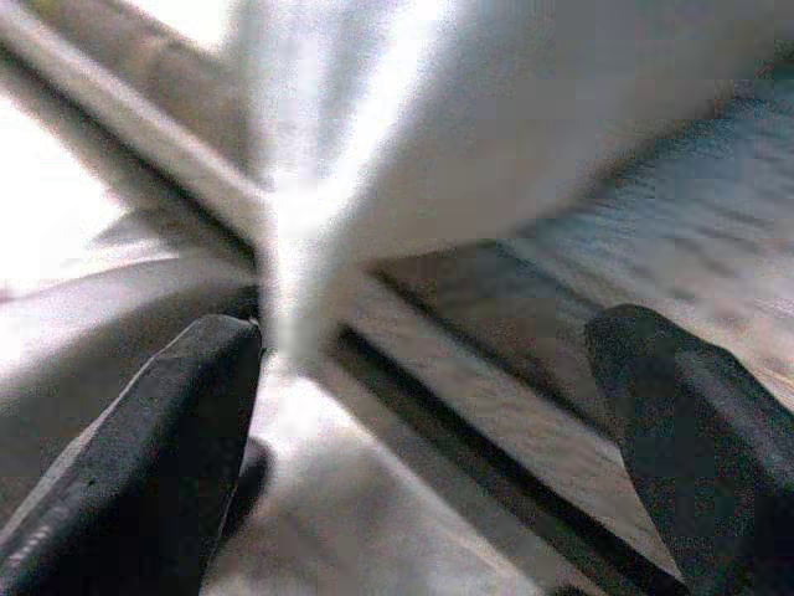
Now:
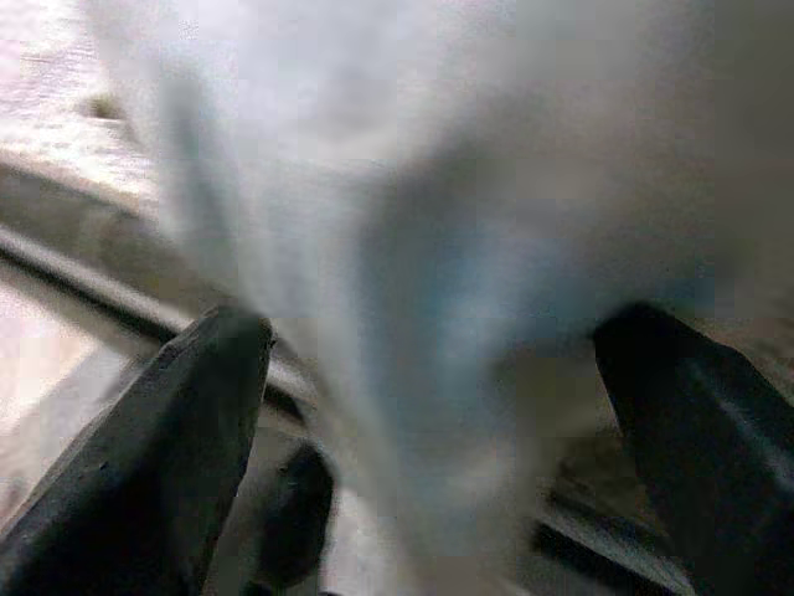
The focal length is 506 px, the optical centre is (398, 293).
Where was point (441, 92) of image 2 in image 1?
out of view
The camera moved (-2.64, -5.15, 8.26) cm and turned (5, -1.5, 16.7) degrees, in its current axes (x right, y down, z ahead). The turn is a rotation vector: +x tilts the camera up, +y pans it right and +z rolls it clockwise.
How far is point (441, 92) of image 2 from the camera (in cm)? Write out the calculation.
Same point in image 1: out of view, so can't triangulate
Depth ≈ 6.4 cm
